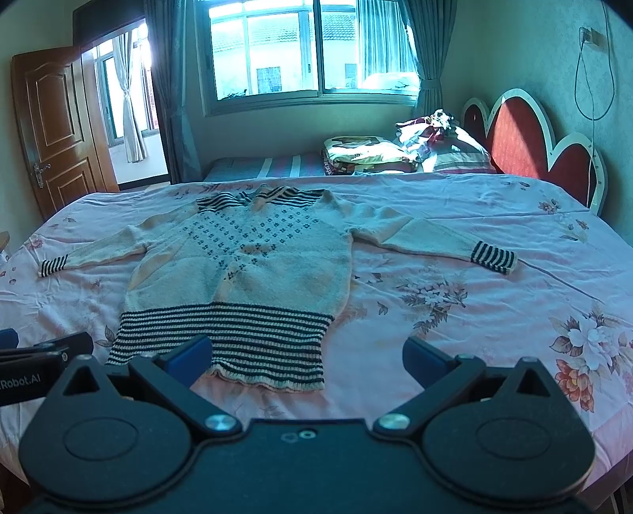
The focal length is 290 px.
> Has the spot at pixel [119, 101] got more than 2000 mm of space between it and the camera? Yes or no?
Yes.
> Can you tell if the spot at pixel [259, 52] is closer to the camera than the spot at pixel [245, 260]? Yes or no?
No.
> camera to the spot at pixel [370, 59] distance pls
In millimeters, please. Roughly is fine. Number only.
1777
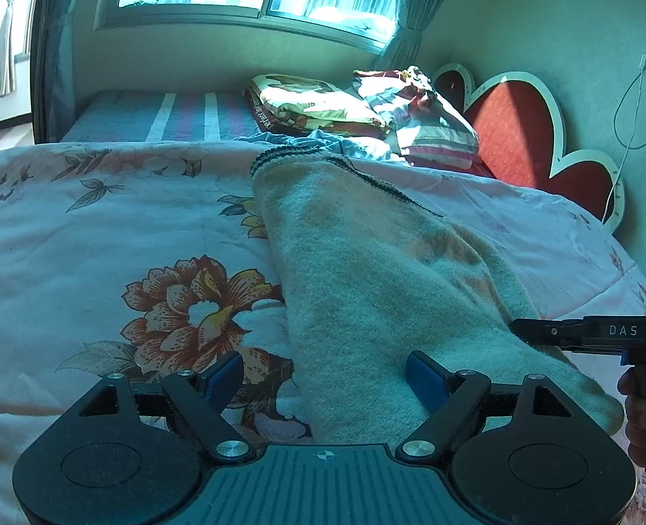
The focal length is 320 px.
> Has the spot at pixel [257, 95] got more than 840 mm of space between it and the camera? Yes or no?
Yes.
> Can you tell if the spot at pixel [535, 272] is closer to the camera than the spot at pixel [467, 329]? Yes or no?
No.
> camera to the spot at pixel [529, 341] distance pls
In millimeters, please. Roughly is fine. Number only.
179
